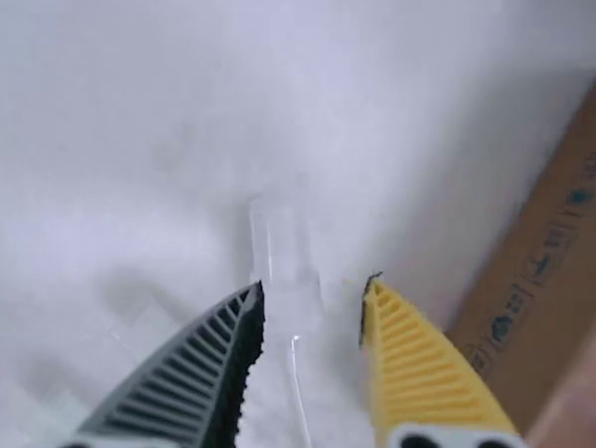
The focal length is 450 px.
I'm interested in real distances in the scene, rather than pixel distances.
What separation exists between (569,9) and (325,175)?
9.1cm

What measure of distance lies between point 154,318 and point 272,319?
40 mm

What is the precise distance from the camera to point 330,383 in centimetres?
16.2

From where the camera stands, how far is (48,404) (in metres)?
0.156

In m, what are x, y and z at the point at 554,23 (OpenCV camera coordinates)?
(0.080, -0.063, 0.140)

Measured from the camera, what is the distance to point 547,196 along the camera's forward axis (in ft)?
0.460

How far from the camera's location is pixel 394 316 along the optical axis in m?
0.112

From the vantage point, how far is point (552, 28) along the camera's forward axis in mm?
140

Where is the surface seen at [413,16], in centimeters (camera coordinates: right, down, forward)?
(3.5, -6.3, 13.7)

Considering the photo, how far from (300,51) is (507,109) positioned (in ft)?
0.226

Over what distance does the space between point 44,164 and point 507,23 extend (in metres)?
0.151

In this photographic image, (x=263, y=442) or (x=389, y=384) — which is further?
(x=263, y=442)

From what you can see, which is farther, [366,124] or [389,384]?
[366,124]

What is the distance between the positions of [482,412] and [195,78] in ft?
0.383

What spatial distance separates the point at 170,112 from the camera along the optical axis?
0.140m

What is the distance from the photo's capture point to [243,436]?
0.539 feet

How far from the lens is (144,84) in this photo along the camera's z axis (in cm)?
13.7

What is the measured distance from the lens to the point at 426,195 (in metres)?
0.150

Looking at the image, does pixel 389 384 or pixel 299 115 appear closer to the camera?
pixel 389 384

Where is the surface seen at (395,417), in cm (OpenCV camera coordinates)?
(1.8, 3.6, 8.4)

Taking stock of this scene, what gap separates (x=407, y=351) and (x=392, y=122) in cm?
7.5
